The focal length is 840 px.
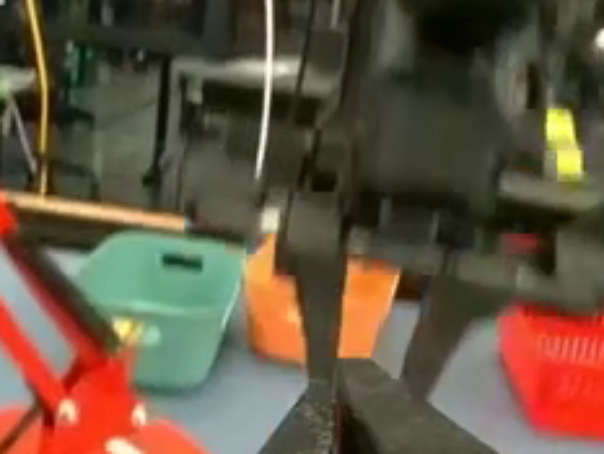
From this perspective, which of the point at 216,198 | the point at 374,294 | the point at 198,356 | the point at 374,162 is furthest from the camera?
the point at 374,294

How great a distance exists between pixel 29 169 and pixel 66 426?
2185mm

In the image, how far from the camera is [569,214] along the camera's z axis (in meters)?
0.328

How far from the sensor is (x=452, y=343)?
340mm

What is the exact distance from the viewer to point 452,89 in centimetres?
29.6

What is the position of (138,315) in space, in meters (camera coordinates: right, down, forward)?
(-0.100, 0.054, 0.503)

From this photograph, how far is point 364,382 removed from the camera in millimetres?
97

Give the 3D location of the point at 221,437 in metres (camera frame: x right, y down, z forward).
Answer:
(-0.048, 0.122, 0.482)

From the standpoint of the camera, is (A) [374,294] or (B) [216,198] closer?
(B) [216,198]

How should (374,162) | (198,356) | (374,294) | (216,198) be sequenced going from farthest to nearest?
(374,294) > (198,356) > (216,198) > (374,162)

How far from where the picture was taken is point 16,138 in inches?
93.12

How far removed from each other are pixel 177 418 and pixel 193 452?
82 millimetres

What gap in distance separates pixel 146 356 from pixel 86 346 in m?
0.177

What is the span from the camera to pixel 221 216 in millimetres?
356

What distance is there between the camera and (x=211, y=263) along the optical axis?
644mm

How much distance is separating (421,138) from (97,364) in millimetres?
160

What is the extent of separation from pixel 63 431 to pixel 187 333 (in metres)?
0.173

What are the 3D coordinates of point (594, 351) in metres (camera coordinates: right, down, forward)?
(0.226, 0.098, 0.672)

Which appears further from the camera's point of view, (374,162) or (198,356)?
(198,356)

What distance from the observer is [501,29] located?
293 mm

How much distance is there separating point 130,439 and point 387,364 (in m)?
0.248

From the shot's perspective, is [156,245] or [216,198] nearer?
[216,198]

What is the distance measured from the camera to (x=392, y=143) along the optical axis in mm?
299
